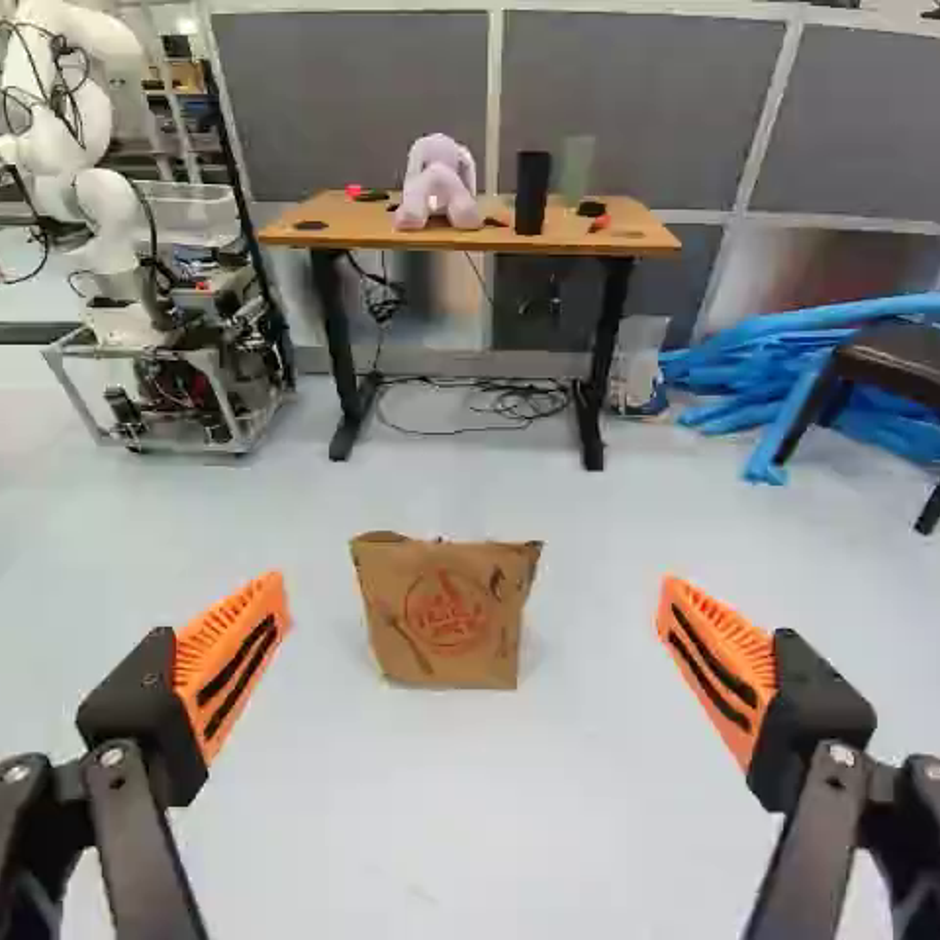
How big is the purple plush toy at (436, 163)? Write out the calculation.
True size ≈ 20.7 cm
Edges: (436, 133), (438, 216)
Size in pixels = √((438 − 436)² + (216 − 133)²) = 83 px
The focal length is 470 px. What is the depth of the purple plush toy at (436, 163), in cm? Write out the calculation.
Depth = focal length × true size ÷ size in pixels = 470 × 20.7 ÷ 83 = 117.2 cm
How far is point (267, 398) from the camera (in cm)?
171.0
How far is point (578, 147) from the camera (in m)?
1.340
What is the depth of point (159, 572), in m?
1.248
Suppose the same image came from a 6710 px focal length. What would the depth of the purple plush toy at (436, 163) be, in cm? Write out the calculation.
Depth = focal length × true size ÷ size in pixels = 6710 × 20.7 ÷ 83 = 1673.5 cm
